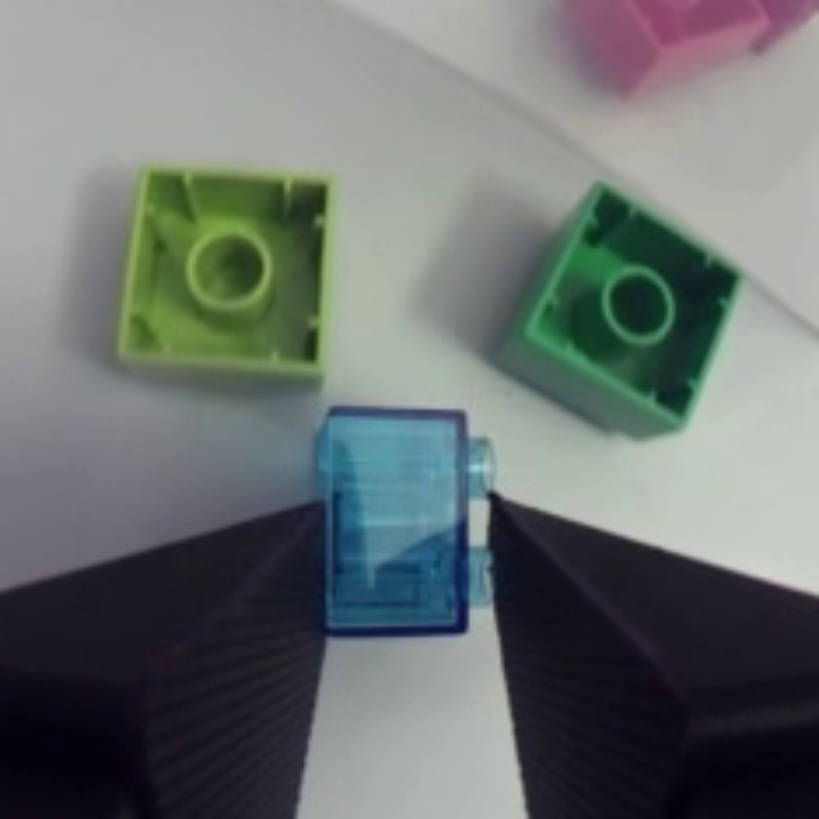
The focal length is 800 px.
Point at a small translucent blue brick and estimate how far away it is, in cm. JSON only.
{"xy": [400, 498], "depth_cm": 10.5}
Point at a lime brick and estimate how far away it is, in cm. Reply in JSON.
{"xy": [225, 271], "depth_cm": 12.5}
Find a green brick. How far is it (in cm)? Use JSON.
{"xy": [621, 309], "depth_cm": 13.5}
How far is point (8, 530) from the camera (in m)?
0.121
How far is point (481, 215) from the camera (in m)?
0.151
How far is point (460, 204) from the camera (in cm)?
15.1
